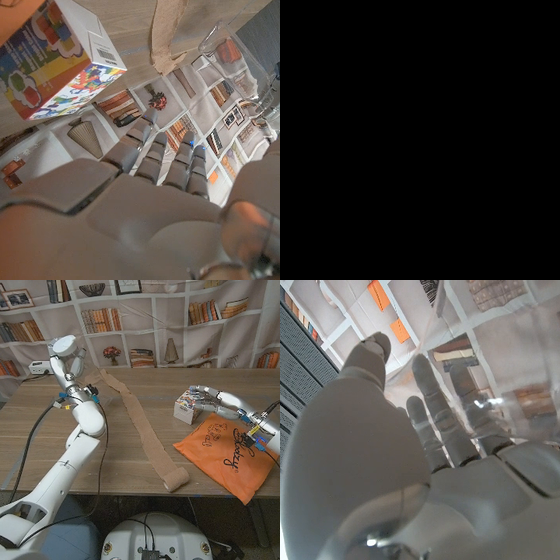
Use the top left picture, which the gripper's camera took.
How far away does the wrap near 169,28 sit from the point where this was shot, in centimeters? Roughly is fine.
Roughly 43 cm from the viewpoint.

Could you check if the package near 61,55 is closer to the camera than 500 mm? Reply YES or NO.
YES

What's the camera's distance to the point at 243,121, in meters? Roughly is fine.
About 0.96 m from the camera.

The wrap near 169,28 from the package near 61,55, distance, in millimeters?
Around 298 mm, point to point.

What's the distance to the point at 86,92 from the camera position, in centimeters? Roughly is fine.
It's 29 cm away.

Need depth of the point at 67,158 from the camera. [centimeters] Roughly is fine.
The point at 67,158 sits about 62 cm away.

